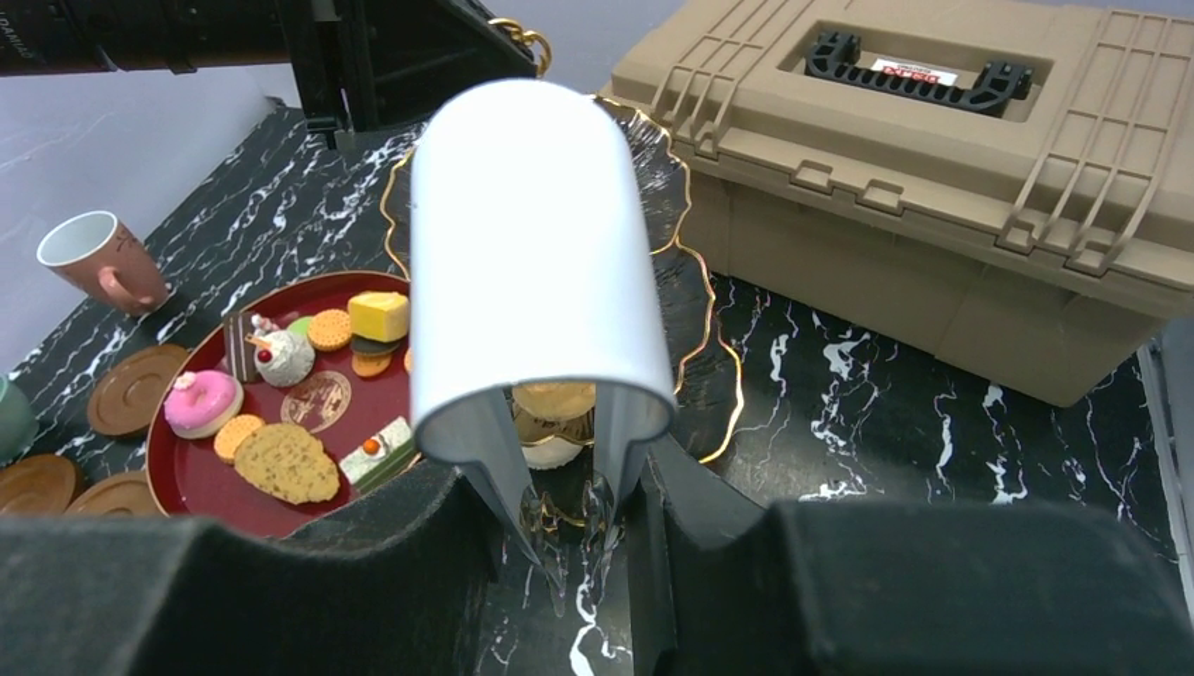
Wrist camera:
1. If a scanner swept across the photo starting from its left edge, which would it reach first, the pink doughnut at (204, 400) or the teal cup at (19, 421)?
the teal cup
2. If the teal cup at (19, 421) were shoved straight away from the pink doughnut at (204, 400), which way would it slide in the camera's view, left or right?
left
